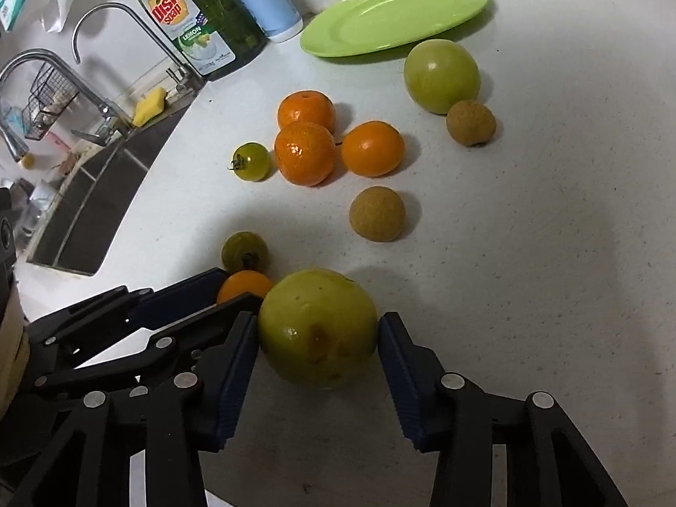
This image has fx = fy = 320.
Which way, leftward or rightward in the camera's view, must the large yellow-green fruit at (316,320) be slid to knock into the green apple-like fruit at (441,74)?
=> rightward
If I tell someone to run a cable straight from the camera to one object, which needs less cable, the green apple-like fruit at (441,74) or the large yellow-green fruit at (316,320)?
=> the large yellow-green fruit
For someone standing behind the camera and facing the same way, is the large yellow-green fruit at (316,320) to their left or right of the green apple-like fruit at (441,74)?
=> left
